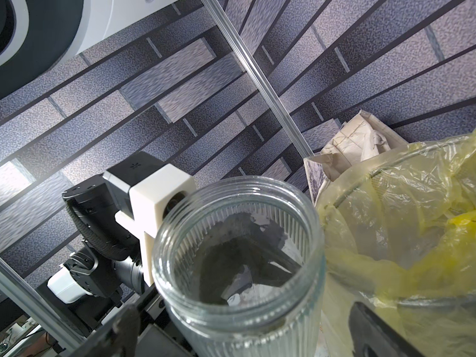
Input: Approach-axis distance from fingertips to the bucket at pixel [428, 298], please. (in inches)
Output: 1.9 inches forward.
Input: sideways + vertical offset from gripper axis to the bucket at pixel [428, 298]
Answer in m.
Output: It's 0.137 metres right and 0.047 metres down in the gripper's frame.
